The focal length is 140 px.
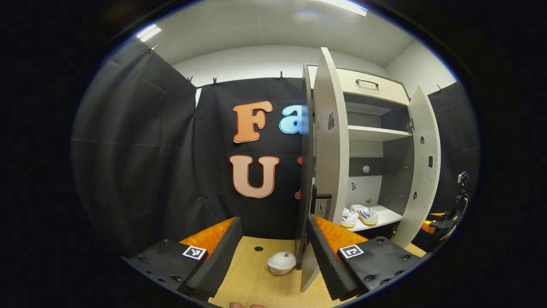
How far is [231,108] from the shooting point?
0.910 m

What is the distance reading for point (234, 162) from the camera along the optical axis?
859 millimetres

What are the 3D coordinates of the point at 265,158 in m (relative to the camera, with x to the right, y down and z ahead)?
(-0.043, 0.015, 0.830)

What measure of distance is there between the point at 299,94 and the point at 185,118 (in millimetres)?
822

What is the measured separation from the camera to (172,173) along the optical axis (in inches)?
24.89

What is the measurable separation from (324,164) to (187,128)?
0.891 m

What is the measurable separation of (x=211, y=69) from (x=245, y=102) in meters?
0.843

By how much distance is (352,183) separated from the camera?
2.274ft

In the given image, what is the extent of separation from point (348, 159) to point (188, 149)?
902 mm

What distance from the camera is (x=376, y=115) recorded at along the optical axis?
0.642m

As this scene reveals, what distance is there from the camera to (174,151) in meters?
0.666

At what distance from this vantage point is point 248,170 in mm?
846

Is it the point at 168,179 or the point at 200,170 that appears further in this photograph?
the point at 200,170

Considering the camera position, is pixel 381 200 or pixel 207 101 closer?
pixel 381 200

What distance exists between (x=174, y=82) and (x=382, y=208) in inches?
62.94

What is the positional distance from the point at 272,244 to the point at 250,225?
8.40 inches

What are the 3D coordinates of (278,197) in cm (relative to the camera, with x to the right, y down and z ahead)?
(3.9, 29.6, 81.2)

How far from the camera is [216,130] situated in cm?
91.0

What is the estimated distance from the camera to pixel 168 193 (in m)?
0.575

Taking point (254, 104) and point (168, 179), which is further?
point (254, 104)

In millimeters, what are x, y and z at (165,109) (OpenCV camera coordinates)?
(-642, -313, 585)
